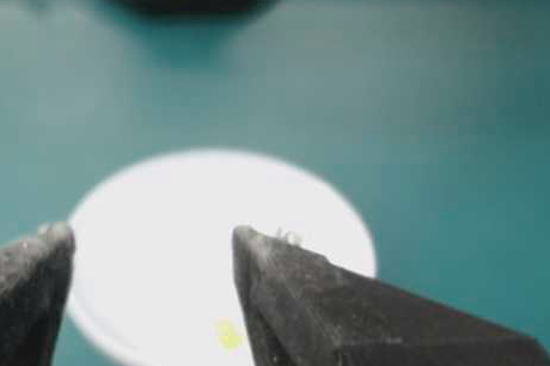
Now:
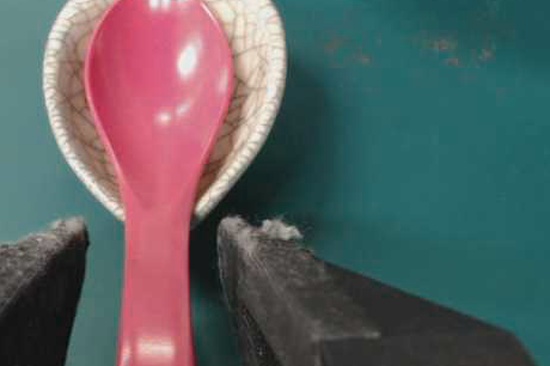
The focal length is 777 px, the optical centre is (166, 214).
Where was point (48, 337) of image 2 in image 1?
on the gripper
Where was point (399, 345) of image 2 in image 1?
on the gripper
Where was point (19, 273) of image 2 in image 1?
on the gripper
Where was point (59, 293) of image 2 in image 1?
on the gripper
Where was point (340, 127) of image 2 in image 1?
out of view
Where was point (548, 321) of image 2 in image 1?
out of view
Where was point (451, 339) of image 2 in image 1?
on the gripper
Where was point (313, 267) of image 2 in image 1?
on the gripper
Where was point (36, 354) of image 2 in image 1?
on the gripper
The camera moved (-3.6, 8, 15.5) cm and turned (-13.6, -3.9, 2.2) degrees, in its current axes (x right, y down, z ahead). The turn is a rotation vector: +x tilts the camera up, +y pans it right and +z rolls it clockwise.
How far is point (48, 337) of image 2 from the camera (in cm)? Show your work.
Same point in image 1: it moves with the camera, so can't triangulate
Depth by eye ≈ 13.1 cm
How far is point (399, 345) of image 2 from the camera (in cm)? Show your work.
Same point in image 1: it moves with the camera, so can't triangulate
Depth by eye ≈ 8.6 cm
